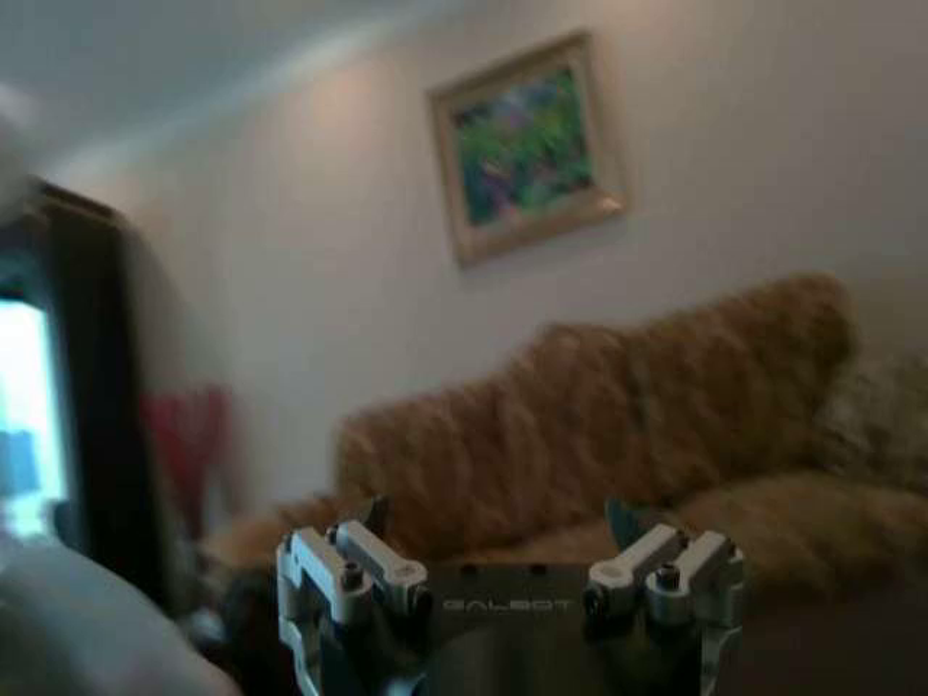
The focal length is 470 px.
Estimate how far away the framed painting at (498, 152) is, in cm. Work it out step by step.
Real size ≈ 74.4 cm
Edges: (441, 165), (603, 131)
Apparent size = √((603 − 441)² + (165 − 131)²) = 166 px
Depth = focal length × real size ÷ apparent size = 470 × 74.4 ÷ 166 = 210.7 cm
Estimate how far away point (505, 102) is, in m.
2.18
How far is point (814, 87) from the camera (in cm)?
193.6
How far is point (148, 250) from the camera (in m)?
2.59
